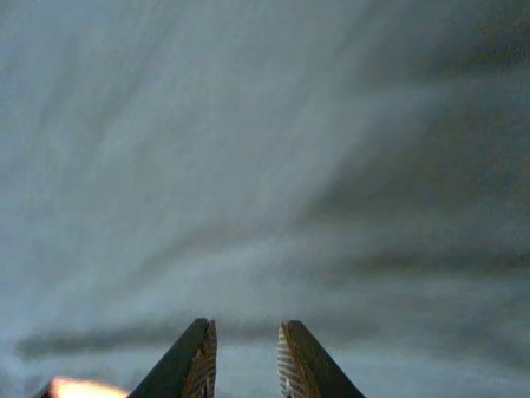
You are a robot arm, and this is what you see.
hand move to the blurred dark cloth at [261, 165]: right by 6 mm; up by 15 mm; forward by 87 mm
